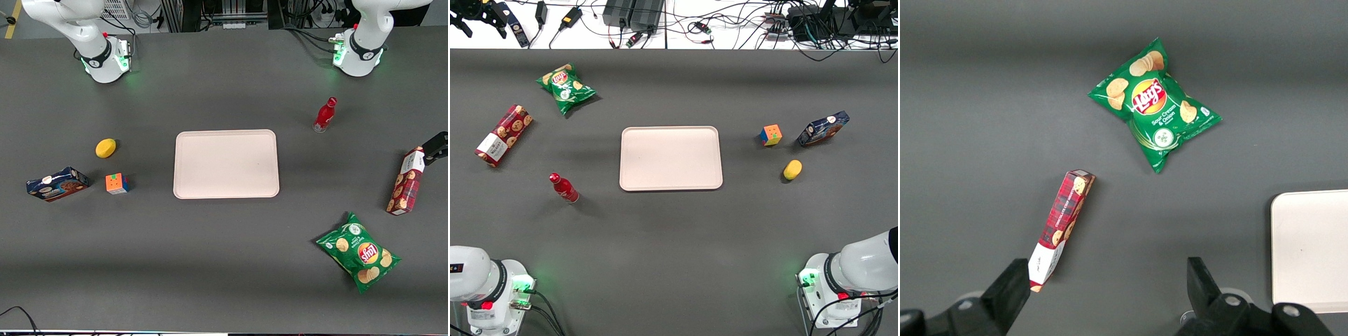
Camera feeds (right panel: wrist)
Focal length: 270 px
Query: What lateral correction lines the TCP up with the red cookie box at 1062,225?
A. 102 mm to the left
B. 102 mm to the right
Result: A.
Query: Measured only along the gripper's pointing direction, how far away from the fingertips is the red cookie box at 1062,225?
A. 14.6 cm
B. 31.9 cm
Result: B.
